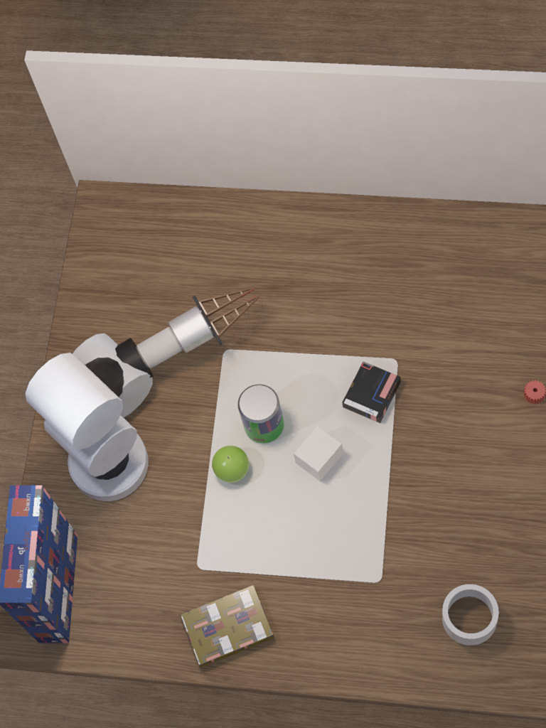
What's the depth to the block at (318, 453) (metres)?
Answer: The scene depth at the block at (318, 453) is 2.63 metres.
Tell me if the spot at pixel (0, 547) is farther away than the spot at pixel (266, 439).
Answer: Yes
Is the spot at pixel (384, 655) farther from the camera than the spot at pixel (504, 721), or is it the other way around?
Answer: In terms of distance to the camera, between the spot at pixel (384, 655) and the spot at pixel (504, 721) the larger belongs to the spot at pixel (504, 721).
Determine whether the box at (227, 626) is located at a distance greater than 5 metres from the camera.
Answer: No
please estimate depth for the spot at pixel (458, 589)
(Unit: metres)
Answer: In camera coordinates, the spot at pixel (458, 589) has a depth of 2.51 metres.
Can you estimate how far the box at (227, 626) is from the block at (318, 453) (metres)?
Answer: The distance separating the block at (318, 453) and the box at (227, 626) is roughly 0.34 metres.
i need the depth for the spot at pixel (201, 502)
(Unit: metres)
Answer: The spot at pixel (201, 502) lies at roughly 2.67 metres from the camera.
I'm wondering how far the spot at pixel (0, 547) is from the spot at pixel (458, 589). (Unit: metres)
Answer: Straight-line distance, the spot at pixel (458, 589) to the spot at pixel (0, 547): 1.50 metres.
